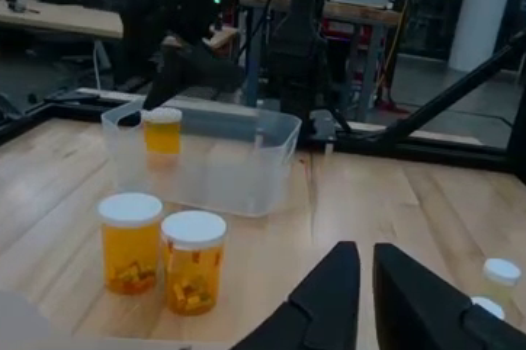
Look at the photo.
how far left-right is the large white cap at (503, 270) relative to the hand
[A] right by 5 inches
[B] left by 5 inches
A
Along the tool's up/down axis, how far is the large white cap at (503, 270) from the gripper's pointing line?
[A] up by 5 inches
[B] down by 5 inches
B
What advance is still needed to bring the fingertips level with the large white cap at (503, 270)?
[A] 9 inches
[B] 15 inches
[C] 45 inches
[D] 26 inches
A
